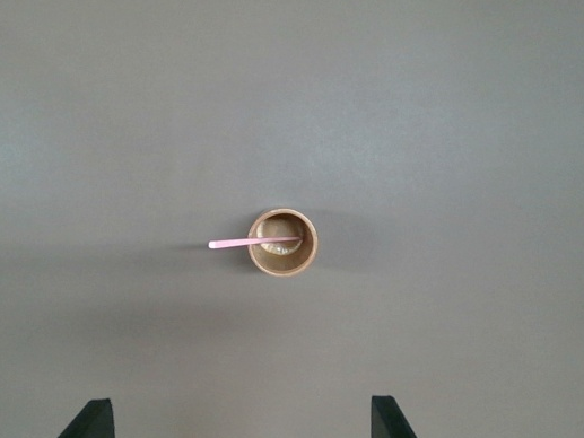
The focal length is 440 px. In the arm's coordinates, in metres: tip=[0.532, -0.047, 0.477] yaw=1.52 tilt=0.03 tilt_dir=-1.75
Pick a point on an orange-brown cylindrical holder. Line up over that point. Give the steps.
Orange-brown cylindrical holder: at (284, 269)
Going straight down, the gripper lands at: (270, 252)
Gap right in the image ≈ 0.019 m
Gap up in the image ≈ -0.019 m
Image right, in the arm's axes = (cos(yaw), sin(yaw)) = (cos(1.52), sin(1.52)) = (0.051, 0.999)
Image up, in the arm's axes = (-sin(yaw), cos(yaw)) = (-0.999, 0.051)
Move = gap right × image right + gap up × image up = 0.019 × (0.051, 0.999) + (-0.019) × (-0.999, 0.051) = (0.020, 0.018) m
Goal = tip + move = (0.532, -0.047) + (0.020, 0.018) = (0.552, -0.029) m
Distance to move = √(0.020² + 0.018²) = 0.027 m
Lined up to begin with (within 0.02 m)? 0.027 ≥ 0.02, so no
